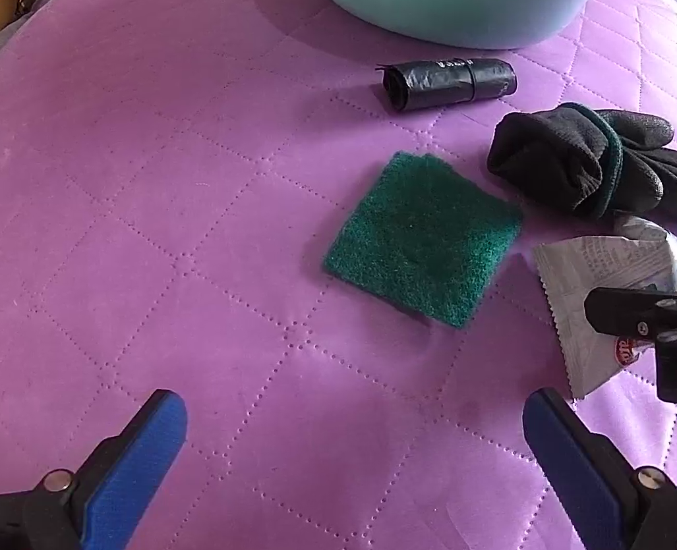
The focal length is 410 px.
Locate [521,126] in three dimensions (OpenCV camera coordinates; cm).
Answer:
(8.4, -6.9, 16.5)

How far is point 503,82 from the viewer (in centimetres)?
19.9

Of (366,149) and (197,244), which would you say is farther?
(366,149)

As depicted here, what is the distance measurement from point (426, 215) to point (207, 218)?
98 mm

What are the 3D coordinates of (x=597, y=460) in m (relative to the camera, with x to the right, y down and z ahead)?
(0.054, 0.039, 0.065)

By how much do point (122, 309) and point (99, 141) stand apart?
0.110m

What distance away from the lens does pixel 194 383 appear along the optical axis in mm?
150

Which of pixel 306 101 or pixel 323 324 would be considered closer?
pixel 323 324

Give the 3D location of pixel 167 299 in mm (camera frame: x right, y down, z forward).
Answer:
(-74, 10, 163)

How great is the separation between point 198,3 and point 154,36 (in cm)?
5.1

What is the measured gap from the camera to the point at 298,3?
0.254 metres

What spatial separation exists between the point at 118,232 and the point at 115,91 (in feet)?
0.368

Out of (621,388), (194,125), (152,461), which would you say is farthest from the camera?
(194,125)

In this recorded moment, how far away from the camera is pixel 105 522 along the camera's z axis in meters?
0.062

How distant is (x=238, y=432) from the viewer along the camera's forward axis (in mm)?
143

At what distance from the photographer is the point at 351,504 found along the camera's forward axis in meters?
0.132

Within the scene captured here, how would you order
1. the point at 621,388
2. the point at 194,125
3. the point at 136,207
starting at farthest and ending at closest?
the point at 194,125 → the point at 136,207 → the point at 621,388

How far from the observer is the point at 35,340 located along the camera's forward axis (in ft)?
0.501

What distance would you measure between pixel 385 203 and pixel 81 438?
0.168 metres

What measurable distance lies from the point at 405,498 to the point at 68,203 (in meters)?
0.215

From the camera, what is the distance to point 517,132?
0.168 metres

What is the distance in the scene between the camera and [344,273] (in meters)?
0.164
